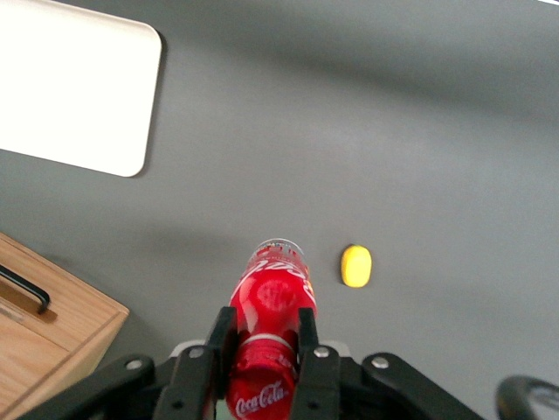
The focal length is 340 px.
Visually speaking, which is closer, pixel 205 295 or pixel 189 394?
pixel 189 394

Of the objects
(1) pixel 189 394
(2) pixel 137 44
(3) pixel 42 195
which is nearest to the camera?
(1) pixel 189 394

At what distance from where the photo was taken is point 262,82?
0.592 m

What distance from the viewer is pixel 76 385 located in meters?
0.093

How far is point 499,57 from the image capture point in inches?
23.00

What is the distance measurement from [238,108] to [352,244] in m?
0.328

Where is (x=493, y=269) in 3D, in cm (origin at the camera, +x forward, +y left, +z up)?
(65.2, -41.1, -11.5)

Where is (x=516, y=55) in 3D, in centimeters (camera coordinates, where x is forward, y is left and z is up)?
(58.4, -40.8, 27.1)

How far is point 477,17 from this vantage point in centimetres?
57.3

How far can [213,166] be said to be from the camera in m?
0.619

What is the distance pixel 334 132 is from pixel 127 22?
0.407 m

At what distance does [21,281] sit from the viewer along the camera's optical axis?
0.529 meters

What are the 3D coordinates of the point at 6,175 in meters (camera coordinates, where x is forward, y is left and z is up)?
(0.623, 0.518, 0.065)

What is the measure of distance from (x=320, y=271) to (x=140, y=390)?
1.871 feet

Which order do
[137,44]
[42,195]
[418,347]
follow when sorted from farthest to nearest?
[418,347] > [42,195] > [137,44]

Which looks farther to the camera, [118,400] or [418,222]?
[418,222]

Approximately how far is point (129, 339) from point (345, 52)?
68.9 centimetres

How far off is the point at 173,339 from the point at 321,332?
0.989 feet

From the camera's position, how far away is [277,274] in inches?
6.93

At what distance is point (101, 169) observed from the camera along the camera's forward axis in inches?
24.34

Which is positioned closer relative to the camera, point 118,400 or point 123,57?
point 118,400

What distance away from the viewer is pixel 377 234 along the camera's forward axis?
0.640 m

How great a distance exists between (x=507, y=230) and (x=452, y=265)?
124mm
